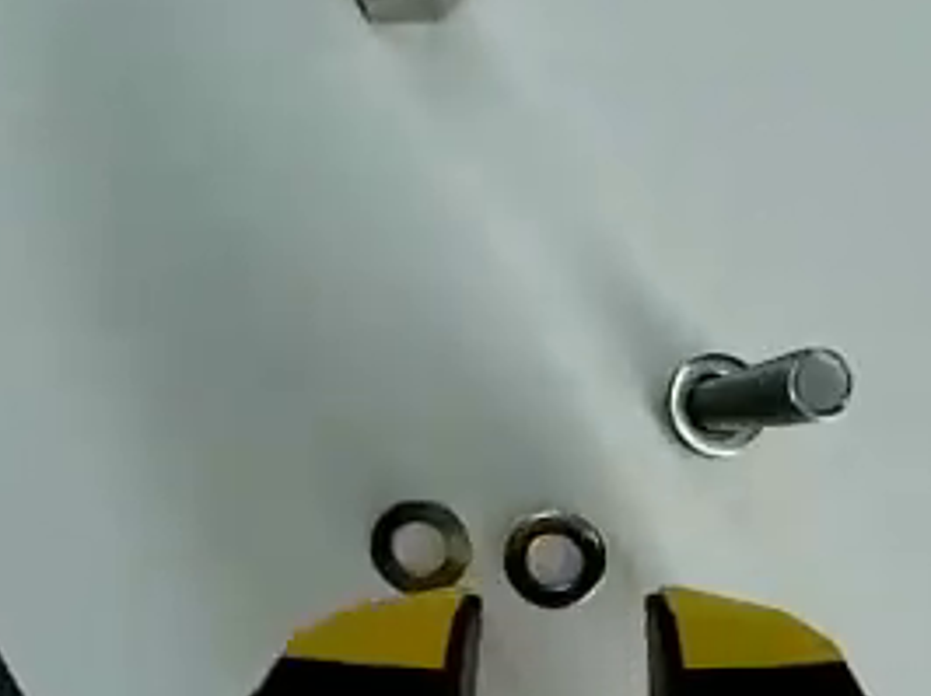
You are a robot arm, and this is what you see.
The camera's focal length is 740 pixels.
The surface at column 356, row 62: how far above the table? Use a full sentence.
Measured up from the table, the surface at column 356, row 62 is at 0.0 centimeters.
